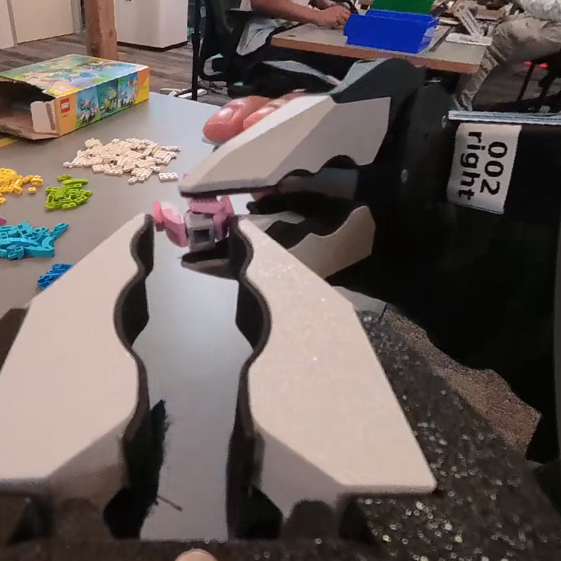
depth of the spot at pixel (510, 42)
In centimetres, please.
291.1 centimetres
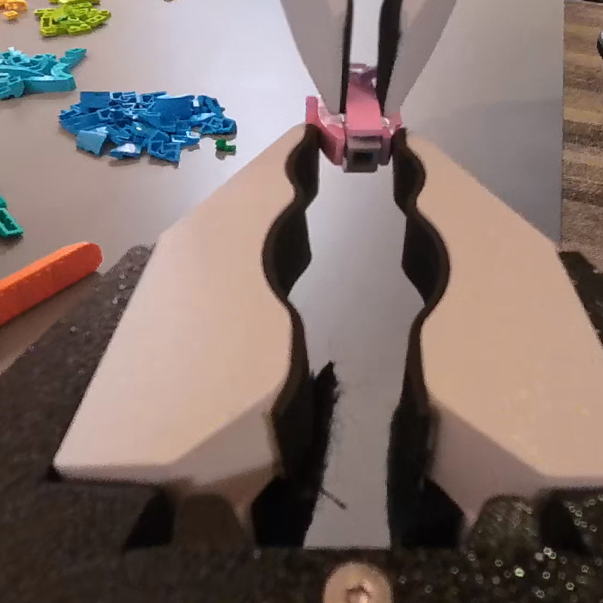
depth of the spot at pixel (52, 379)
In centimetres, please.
7.9 centimetres
